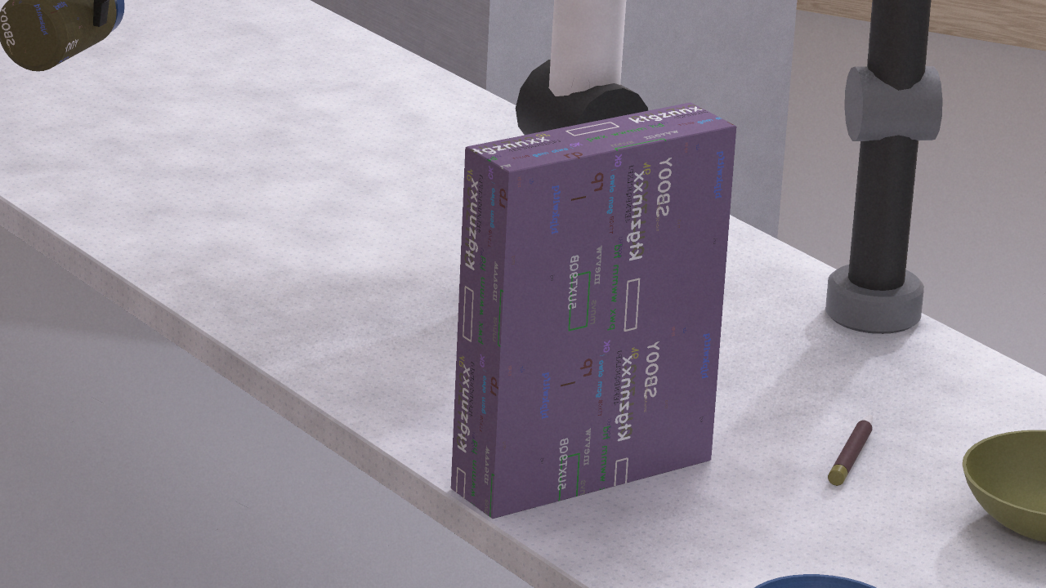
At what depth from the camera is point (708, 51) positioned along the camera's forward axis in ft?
14.375

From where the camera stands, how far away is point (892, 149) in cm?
290.8

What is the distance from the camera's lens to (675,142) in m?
2.573

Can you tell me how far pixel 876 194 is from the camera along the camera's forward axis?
2.927 meters

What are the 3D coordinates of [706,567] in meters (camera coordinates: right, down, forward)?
(0.137, 0.204, 2.550)

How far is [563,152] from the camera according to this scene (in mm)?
2533

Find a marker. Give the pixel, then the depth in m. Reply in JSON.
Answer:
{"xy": [851, 451], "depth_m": 2.714}

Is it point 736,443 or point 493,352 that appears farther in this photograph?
point 736,443

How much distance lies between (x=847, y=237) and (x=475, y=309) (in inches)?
91.64

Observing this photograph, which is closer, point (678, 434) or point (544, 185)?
point (544, 185)

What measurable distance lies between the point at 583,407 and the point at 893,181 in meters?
0.445

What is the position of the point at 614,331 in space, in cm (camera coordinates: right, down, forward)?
(7.0, 2.9, 260.7)

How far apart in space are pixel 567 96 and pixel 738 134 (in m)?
1.551

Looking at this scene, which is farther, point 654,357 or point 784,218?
point 784,218

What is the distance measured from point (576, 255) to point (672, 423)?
19.3 cm

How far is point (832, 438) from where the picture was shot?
2.763 metres

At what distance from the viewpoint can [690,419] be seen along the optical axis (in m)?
2.686

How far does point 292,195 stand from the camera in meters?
3.192
